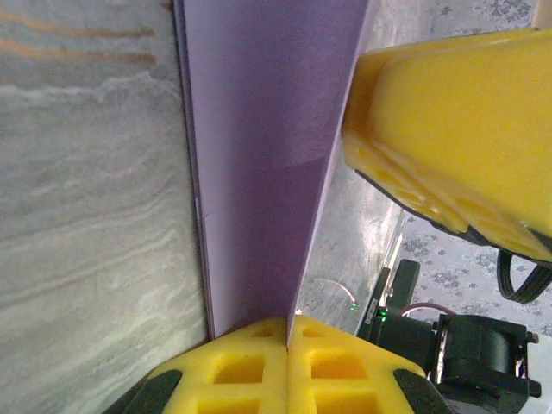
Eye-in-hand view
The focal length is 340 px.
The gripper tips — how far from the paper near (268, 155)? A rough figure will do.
About 2 inches
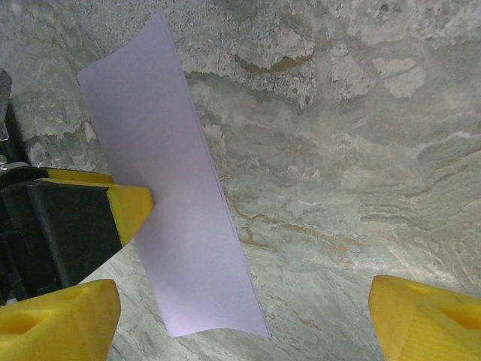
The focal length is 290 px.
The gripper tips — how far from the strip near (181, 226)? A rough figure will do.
About 5 inches
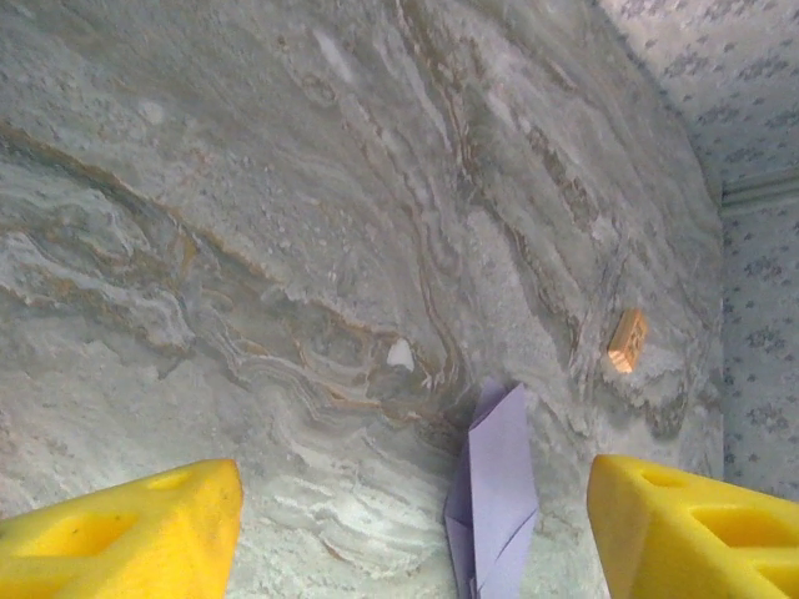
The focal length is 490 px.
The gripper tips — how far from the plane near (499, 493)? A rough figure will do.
About 10 inches
